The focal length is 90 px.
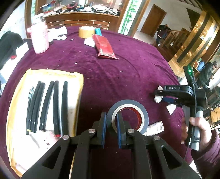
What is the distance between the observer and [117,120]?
98mm

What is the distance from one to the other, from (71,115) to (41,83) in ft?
0.43

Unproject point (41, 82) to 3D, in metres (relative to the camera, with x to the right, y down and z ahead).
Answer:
(-0.193, -0.023, 0.183)

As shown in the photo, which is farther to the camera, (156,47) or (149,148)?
(156,47)

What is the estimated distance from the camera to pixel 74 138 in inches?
2.65

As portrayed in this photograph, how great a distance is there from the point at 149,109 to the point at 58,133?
256 millimetres

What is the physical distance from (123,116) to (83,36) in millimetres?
430

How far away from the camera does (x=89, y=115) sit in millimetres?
190

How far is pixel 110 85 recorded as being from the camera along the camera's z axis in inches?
10.00

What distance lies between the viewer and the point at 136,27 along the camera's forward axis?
3.039ft

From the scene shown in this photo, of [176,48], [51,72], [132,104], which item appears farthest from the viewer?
[176,48]

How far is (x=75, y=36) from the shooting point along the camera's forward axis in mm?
381

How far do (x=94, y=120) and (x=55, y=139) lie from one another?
0.10m

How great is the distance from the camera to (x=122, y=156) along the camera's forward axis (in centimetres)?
15.1

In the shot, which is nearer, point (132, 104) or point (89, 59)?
point (132, 104)

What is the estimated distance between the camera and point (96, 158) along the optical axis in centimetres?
13.8

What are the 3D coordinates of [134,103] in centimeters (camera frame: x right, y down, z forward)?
(3.7, 2.1, 12.2)
